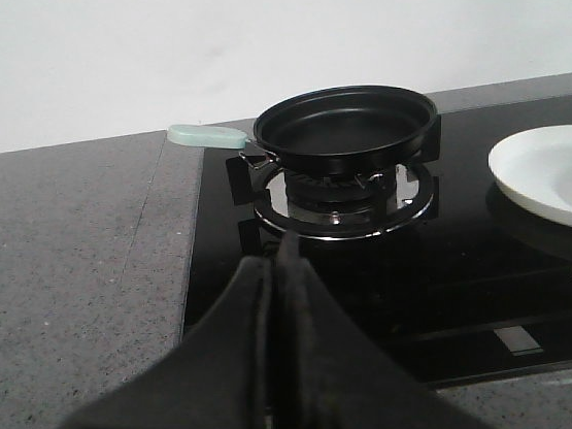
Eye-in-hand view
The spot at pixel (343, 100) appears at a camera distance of 53 centimeters.
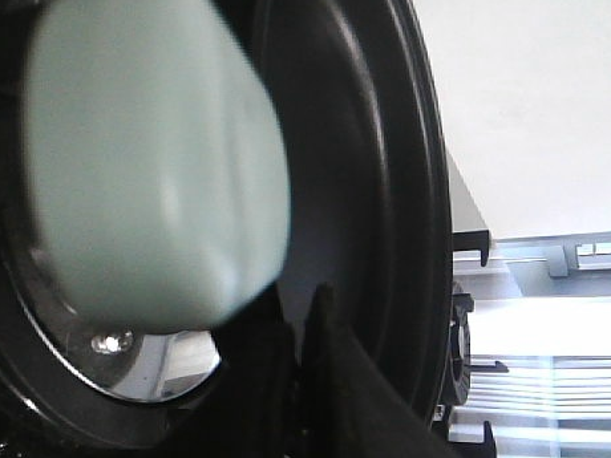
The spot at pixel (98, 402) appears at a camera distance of 19 centimeters.
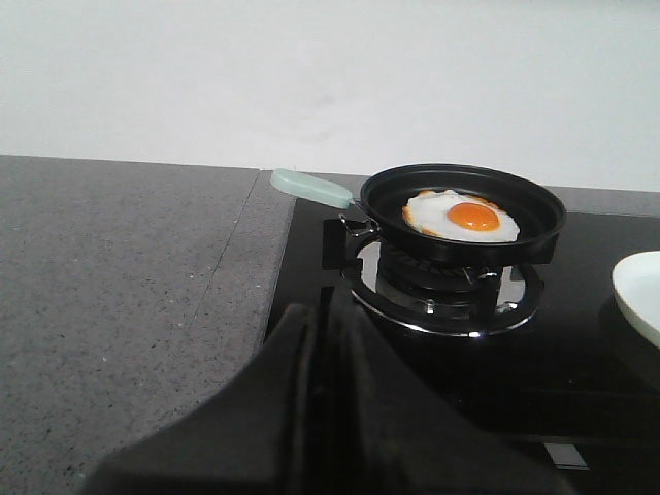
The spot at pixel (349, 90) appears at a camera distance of 67 centimeters.
